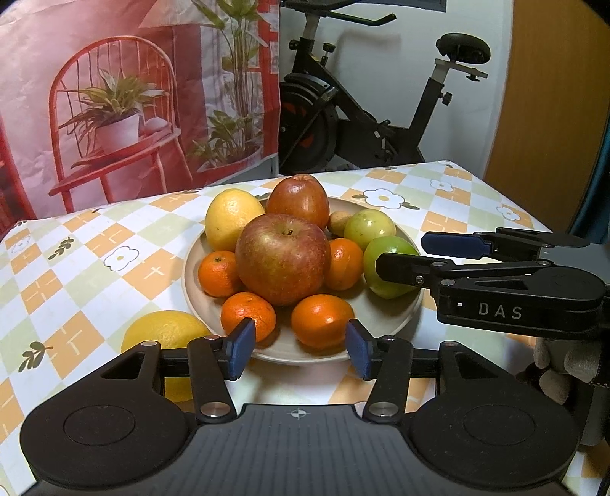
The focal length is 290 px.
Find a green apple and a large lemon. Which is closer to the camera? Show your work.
Green apple: at (382, 288), depth ≈ 20.0 cm
Large lemon: at (233, 207), depth ≈ 23.1 cm
Comparison: 20.0 < 23.1
Closer: green apple
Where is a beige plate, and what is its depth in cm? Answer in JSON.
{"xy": [382, 316], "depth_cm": 20.4}
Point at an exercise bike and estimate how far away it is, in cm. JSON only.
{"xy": [312, 131], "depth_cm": 120.4}
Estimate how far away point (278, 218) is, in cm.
19.4
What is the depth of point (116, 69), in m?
0.518
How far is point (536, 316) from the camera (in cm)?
8.7
